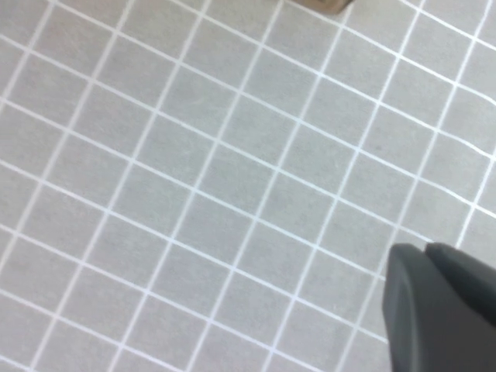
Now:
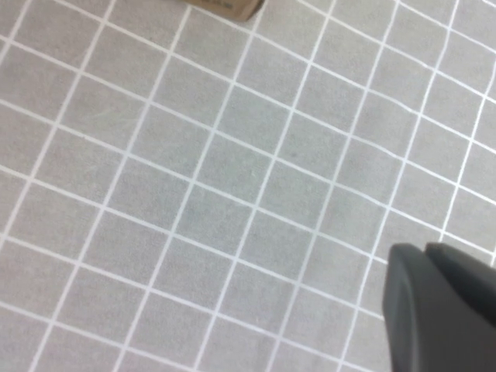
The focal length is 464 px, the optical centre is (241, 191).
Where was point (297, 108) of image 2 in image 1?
[383, 101]
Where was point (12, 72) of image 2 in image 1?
[119, 61]
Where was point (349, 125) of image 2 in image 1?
[436, 119]
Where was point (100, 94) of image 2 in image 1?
[196, 84]
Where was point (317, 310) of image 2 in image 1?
hidden
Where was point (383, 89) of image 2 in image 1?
[473, 84]
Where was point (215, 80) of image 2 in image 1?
[303, 72]
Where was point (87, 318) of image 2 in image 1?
[177, 291]
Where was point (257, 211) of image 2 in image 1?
[339, 202]
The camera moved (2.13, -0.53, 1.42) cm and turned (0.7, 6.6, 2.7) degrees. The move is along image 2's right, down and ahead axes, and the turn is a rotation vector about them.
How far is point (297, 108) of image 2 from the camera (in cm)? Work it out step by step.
Match in image 1: (383, 101)
Lens distortion: small
Corrected for the turn = (383, 101) rotated by (-0.7, -6.6, -2.7) degrees = (322, 104)
Disparity in x = 322 − 297 = 25 px
Pixels from centre = 322 − 241 = 81 px
Depth = (focal length × move right − pixels from centre × move ahead) / disparity = (464 × 2.13 − 81 × 1.42) / 25 = (988.32 − 115.02) / 25 = 873.3 / 25 = 34.9 cm
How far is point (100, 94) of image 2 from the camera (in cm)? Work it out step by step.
Match in image 1: (196, 84)
Lens distortion: small
Corrected for the turn = (196, 84) rotated by (-0.7, -6.6, -2.7) degrees = (136, 92)
Disparity in x = 136 − 100 = 36 px
Pixels from centre = 136 − 241 = -105 px
Depth = (focal length × move right − pixels from centre × move ahead) / disparity = (464 × 2.13 − (-105) × 1.42) / 36 = (988.32 − (-149.1)) / 36 = 1137.42 / 36 = 31.6 cm
